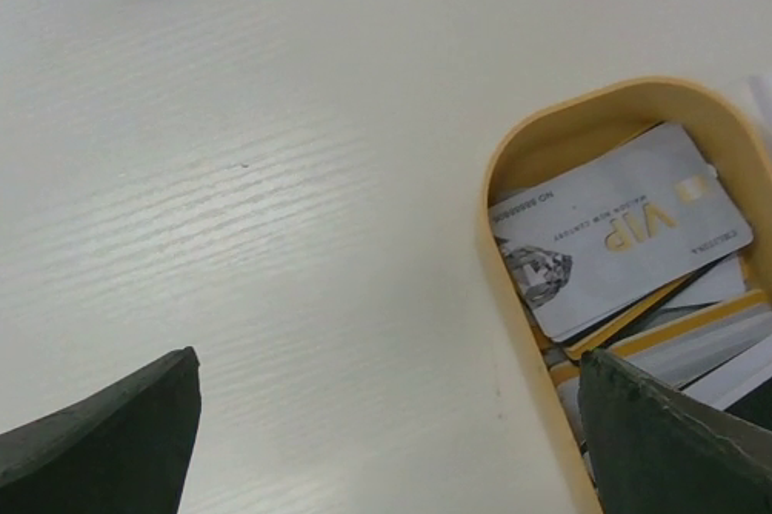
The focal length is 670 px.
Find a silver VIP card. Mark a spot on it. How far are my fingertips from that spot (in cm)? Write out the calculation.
Where the fingertips would meet: pixel (386, 362), depth ~ 15.0 cm
Silver VIP card: pixel (634, 219), depth ~ 24.6 cm
Forward = object depth - fingertip depth = 24.6 - 15.0 = 9.6 cm
Right of the fingertips ~ 9.1 cm
Down from the fingertips ~ -4.2 cm
Distance = sqrt(forward**2 + right**2 + down**2) = sqrt(9.6**2 + 9.1**2 + (-4.2)**2) = 13.9 cm
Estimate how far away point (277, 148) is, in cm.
27.8
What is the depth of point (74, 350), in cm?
26.8
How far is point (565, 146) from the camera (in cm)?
26.1
